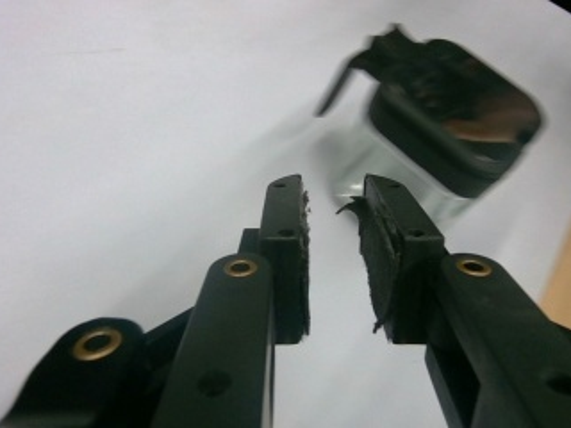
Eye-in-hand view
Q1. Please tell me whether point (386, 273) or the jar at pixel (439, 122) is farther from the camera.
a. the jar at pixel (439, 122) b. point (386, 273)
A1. a

